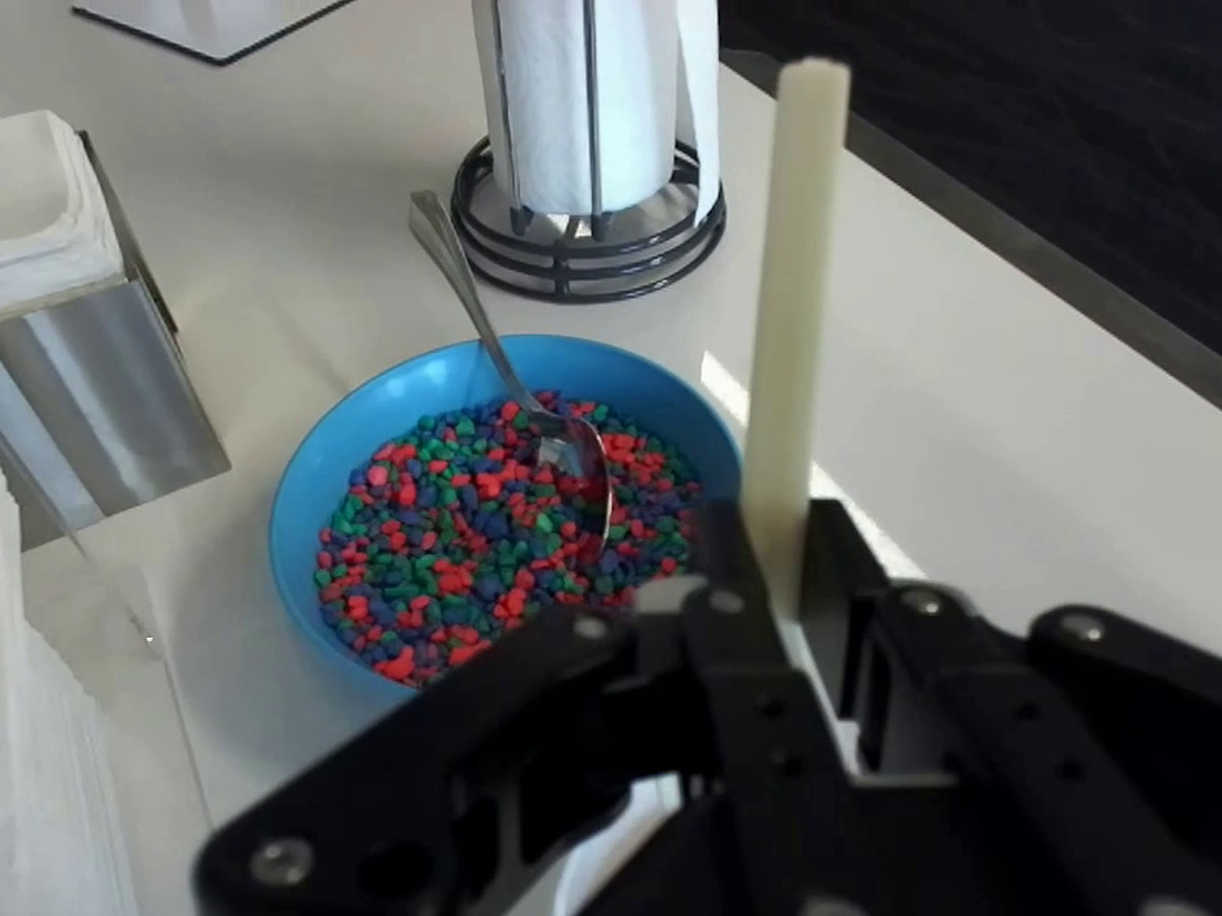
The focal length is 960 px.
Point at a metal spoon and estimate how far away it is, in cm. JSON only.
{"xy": [464, 280], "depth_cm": 41.6}
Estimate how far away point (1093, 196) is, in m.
1.921
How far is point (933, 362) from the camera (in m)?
0.487
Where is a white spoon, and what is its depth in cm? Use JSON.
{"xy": [799, 263], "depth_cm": 14.8}
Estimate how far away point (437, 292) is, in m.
0.541
